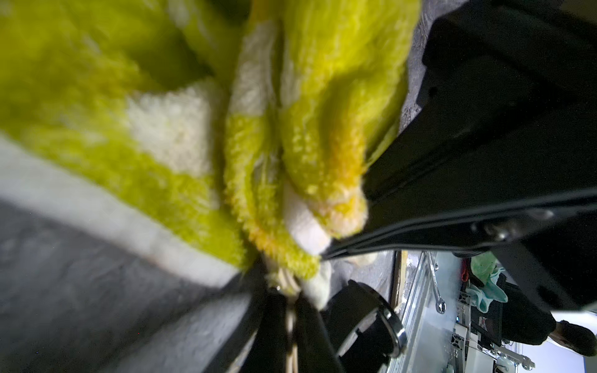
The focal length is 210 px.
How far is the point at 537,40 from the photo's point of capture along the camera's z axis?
62 mm

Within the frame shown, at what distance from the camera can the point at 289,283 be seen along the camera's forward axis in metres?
0.076

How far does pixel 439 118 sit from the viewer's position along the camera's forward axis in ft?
0.215

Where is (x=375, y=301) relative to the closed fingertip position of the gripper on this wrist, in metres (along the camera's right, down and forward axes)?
(0.044, 0.014, 0.018)

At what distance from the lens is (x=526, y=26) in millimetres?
66

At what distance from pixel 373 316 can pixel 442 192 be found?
9.0 centimetres

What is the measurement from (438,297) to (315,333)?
0.385 m

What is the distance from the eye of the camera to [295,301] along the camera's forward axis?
3.20 inches

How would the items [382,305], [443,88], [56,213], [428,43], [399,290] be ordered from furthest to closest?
[399,290]
[382,305]
[428,43]
[443,88]
[56,213]

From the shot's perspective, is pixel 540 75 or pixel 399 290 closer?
pixel 540 75

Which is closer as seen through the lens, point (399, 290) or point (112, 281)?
point (112, 281)

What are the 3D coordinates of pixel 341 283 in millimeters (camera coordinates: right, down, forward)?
(31, 65, 136)

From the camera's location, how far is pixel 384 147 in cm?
7.3

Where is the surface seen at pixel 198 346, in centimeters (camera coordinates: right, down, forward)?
(-3.3, 5.5, 7.2)

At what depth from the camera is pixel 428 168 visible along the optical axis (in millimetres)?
65

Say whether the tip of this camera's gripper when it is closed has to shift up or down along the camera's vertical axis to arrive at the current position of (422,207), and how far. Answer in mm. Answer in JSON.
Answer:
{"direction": "up", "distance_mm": 42}

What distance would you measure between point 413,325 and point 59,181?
1.161 feet

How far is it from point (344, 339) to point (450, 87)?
4.35 inches

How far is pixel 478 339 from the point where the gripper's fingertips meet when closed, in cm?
109.7

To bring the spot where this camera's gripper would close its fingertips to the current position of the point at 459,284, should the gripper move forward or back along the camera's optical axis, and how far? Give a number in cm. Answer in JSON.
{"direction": "forward", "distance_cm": 49.5}

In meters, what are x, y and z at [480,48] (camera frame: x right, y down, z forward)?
(0.062, -0.040, 0.069)

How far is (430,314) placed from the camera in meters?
0.341

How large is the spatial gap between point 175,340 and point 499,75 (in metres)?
0.125

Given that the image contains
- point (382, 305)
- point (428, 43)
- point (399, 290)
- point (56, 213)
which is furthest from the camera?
point (399, 290)

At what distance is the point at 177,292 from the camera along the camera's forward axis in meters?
0.066

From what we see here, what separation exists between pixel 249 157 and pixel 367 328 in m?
0.134
